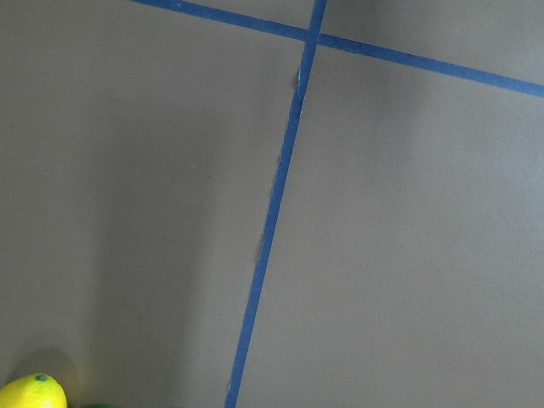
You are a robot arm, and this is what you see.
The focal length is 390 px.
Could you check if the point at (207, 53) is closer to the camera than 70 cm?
Yes

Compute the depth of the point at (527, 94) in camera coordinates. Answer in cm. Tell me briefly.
Measured from the camera, the point at (527, 94) is 35 cm away.

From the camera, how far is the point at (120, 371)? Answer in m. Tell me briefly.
The point at (120, 371) appears at a camera distance of 0.36 m.

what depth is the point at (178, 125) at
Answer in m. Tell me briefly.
Looking through the camera, the point at (178, 125) is about 0.34 m away.

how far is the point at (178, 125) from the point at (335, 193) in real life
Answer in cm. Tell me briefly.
As the crow flies, the point at (335, 193) to the point at (178, 125) is 15 cm.

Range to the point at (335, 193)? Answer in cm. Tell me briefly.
In this image, the depth of the point at (335, 193) is roughly 35 cm.

